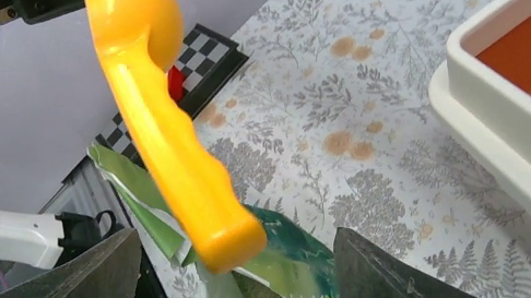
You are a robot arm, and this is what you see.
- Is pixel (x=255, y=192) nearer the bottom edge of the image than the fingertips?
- No.
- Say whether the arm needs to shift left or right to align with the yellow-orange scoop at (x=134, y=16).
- Left, as far as I can tell.
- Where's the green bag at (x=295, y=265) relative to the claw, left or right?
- Pretty sure it's right.
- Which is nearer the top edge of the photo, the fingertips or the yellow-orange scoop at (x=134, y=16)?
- The yellow-orange scoop at (x=134, y=16) is nearer the top of the photo than the fingertips.
